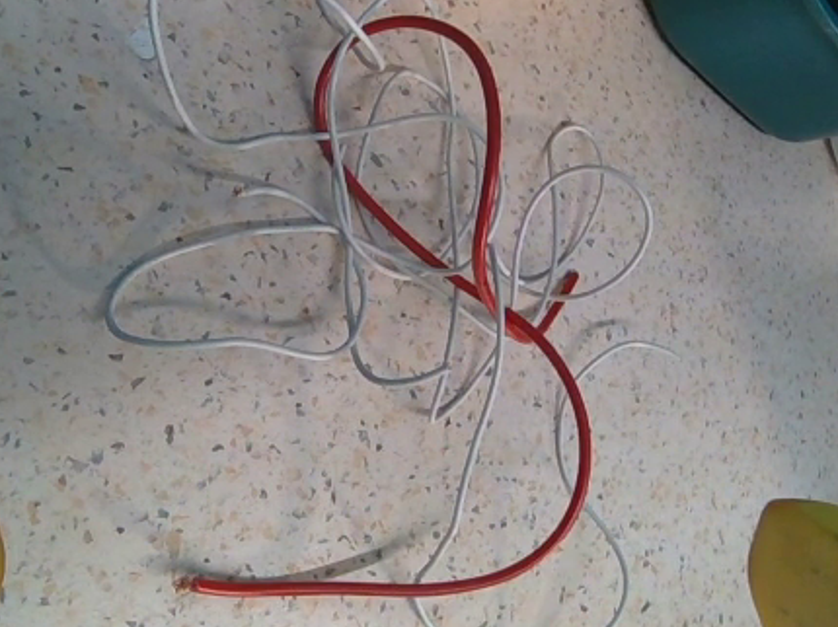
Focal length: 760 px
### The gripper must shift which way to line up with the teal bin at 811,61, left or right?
right

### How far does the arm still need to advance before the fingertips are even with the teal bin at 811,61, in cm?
22.8cm

